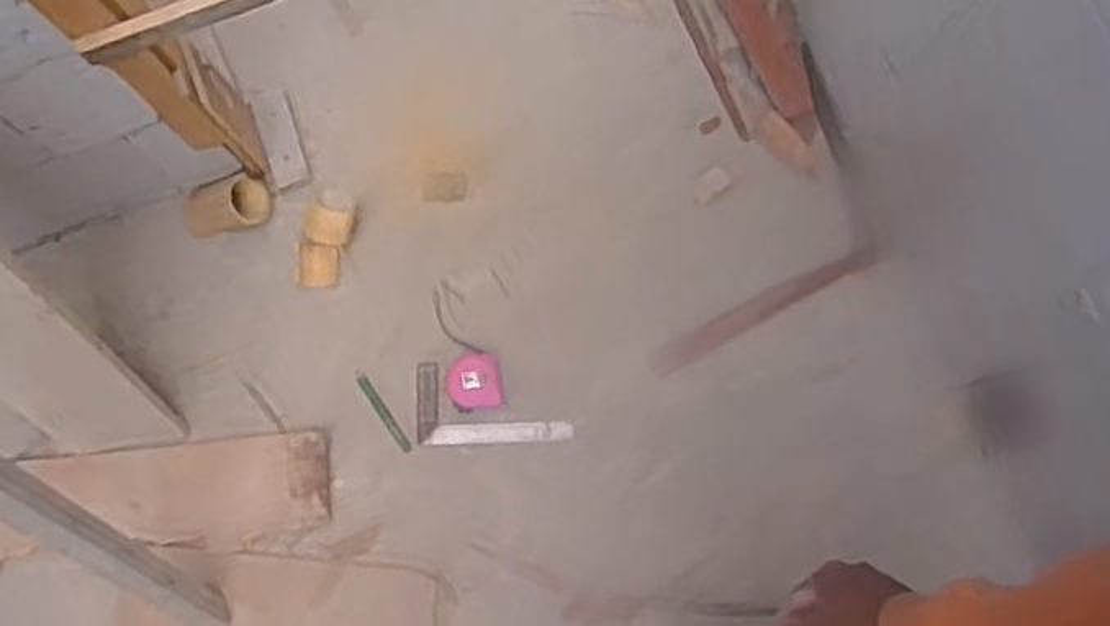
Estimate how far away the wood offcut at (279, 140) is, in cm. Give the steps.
Opposite edges: (265, 90), (295, 186)
Actual size ≈ 14.6 cm
Apparent size = √((295 - 265)² + (186 - 90)²) = 101 px
Focal length ≈ 1010 px
Depth = focal length × actual size / apparent size = 1010 × 14.6 / 101 = 146.0 cm
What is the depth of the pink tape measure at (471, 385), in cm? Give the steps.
Opposite edges: (444, 381), (501, 381)
Actual size ≈ 7.8 cm
Apparent size = 501 - 444 = 57 px
Depth = focal length × actual size / apparent size = 1010 × 7.8 / 57 = 138.2 cm
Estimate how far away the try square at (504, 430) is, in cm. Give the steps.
Opposite edges: (416, 427), (574, 428)
Actual size ≈ 21.8 cm
Apparent size = √((574 - 416)² + (428 - 427)²) = 158 px
Depth = focal length × actual size / apparent size = 1010 × 21.8 / 158 = 139.4 cm
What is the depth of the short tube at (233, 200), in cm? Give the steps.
Opposite edges: (183, 219), (271, 193)
Actual size ≈ 12.9 cm
Apparent size = √((271 - 183)² + (219 - 193)²) = 92 px
Depth = focal length × actual size / apparent size = 1010 × 12.9 / 92 = 141.6 cm
